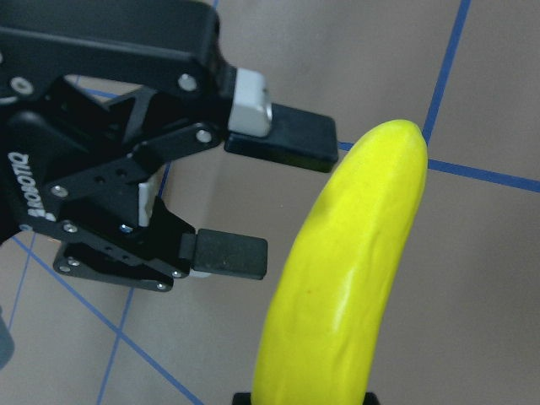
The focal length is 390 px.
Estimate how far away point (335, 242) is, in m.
0.12
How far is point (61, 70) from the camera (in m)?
0.12
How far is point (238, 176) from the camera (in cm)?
58.8
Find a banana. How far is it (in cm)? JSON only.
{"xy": [331, 297], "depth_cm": 11.7}
